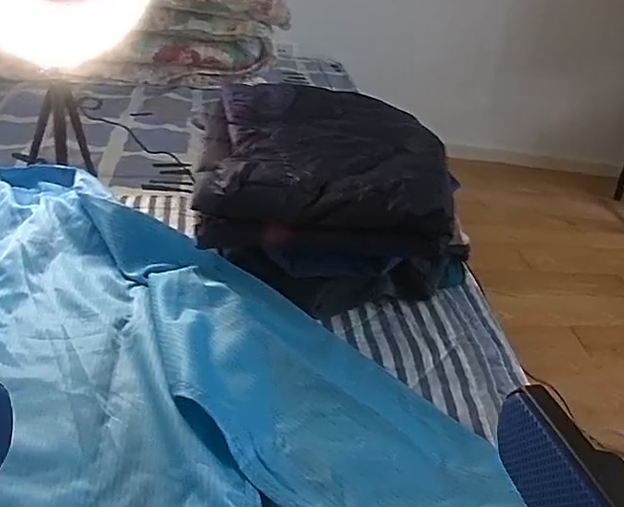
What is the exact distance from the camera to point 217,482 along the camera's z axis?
0.422 metres

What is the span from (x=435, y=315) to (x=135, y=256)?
0.346 metres

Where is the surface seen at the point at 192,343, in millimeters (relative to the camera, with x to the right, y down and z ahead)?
(-110, 85, 537)

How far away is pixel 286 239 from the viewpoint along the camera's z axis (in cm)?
63.2

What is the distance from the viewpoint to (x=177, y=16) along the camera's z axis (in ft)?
4.622

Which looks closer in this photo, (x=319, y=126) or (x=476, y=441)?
(x=476, y=441)

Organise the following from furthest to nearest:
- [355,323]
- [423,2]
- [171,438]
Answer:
1. [423,2]
2. [355,323]
3. [171,438]

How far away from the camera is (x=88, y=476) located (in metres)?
0.419

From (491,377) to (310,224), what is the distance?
0.253 meters

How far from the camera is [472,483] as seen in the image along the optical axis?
0.461m

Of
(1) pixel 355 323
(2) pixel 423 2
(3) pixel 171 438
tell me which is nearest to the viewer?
(3) pixel 171 438

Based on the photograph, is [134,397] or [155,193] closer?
[134,397]

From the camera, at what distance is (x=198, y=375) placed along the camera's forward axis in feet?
1.661

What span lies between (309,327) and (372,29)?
156.8 centimetres

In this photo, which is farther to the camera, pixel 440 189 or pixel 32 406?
pixel 440 189

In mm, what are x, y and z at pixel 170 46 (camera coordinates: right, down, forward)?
(-353, -522, 1395)

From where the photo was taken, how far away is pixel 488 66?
2.055m

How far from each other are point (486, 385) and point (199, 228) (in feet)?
1.146

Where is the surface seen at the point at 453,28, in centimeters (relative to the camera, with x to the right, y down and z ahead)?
(52.0, -78.7, 195.4)

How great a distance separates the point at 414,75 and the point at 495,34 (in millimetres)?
350

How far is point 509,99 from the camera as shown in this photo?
214.1 centimetres

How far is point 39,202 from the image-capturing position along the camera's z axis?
0.704 m

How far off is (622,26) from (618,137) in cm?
48.9
